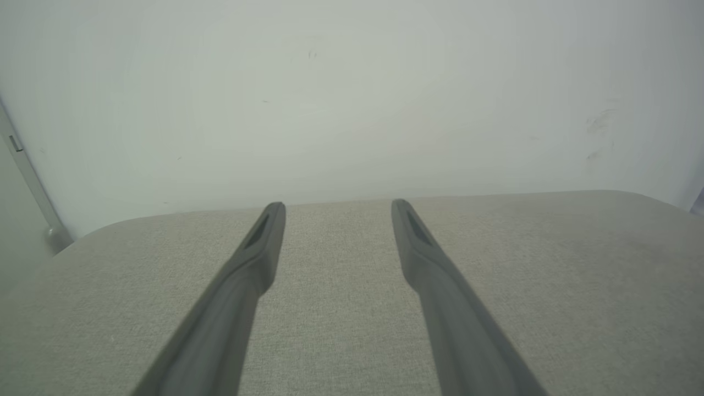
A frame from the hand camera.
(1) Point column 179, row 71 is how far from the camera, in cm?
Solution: Point column 179, row 71 is at a depth of 53.9 cm.
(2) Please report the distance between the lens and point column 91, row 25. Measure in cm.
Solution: Measured from the camera, point column 91, row 25 is 48.7 cm away.
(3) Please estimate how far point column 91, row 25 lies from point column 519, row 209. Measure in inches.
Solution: The 3D distance between point column 91, row 25 and point column 519, row 209 comes to 33.8 in.
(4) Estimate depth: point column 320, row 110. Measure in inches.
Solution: The camera sees point column 320, row 110 at a depth of 23.5 in.
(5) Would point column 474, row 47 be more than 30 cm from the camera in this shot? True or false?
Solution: true
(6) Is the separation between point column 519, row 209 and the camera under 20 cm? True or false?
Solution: false
